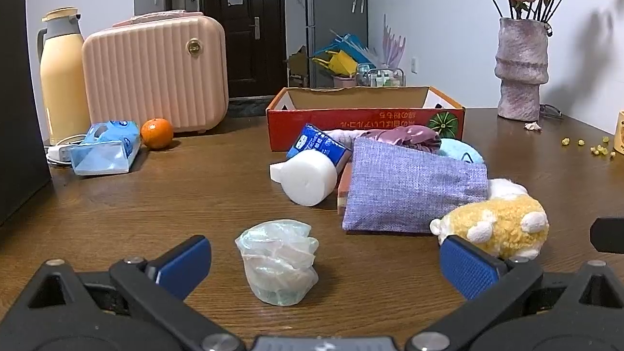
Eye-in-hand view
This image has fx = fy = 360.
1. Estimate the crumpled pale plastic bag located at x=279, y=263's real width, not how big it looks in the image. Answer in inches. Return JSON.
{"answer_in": 2.3}
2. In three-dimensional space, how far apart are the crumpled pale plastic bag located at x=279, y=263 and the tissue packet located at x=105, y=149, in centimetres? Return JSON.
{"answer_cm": 41.3}
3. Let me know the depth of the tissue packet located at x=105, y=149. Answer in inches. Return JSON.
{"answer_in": 19.6}
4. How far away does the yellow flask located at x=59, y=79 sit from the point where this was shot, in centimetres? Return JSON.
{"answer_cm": 62.4}
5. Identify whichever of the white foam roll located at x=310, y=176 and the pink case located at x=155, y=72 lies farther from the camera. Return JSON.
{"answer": "pink case"}
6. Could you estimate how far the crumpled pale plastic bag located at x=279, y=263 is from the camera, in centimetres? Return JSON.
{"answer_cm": 25.0}
